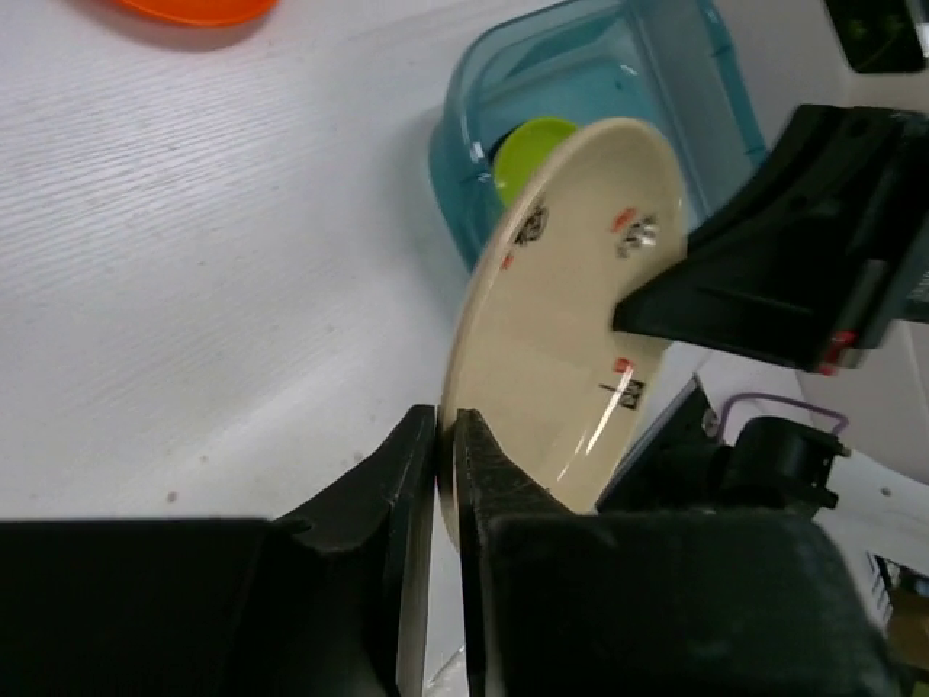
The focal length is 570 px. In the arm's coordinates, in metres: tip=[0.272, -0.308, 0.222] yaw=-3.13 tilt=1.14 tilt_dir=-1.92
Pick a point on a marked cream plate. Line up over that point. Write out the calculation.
Marked cream plate: pixel (559, 385)
Spot straight below the gripper: (446, 418)
Offset right in the image ~ 0.073 m
Offset up in the image ~ 0.014 m
Image right, in the arm's axes = (cos(yaw), sin(yaw)) = (cos(-3.13), sin(-3.13)) = (-1.000, -0.012)
Image up, in the arm's axes = (-sin(yaw), cos(yaw)) = (0.012, -1.000)
Move = offset right * image right + offset up * image up = 0.073 * (-1.000, -0.012) + 0.014 * (0.012, -1.000) = (-0.073, -0.015) m
New position = tip + move = (0.272, -0.308) + (-0.073, -0.015) = (0.199, -0.323) m
Length of the move = sqrt((-0.073)**2 + (-0.015)**2) = 0.075 m
Lined up before moving (within 0.02 m)? 0.075 >= 0.02, so no
